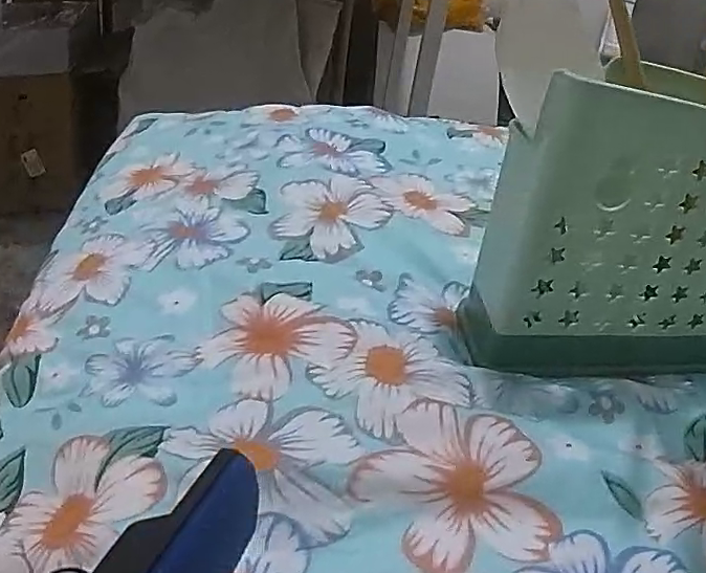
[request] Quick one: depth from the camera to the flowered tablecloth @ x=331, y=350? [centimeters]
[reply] 27.7 cm.
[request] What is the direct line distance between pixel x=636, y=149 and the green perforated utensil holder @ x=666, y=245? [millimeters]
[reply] 56 mm.
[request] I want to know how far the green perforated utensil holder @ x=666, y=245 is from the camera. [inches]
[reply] 10.4 in.
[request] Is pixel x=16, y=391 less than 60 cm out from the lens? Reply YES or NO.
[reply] YES.
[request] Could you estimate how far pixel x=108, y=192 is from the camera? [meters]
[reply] 0.414 m.
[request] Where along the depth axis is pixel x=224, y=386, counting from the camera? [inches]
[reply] 10.3 in.
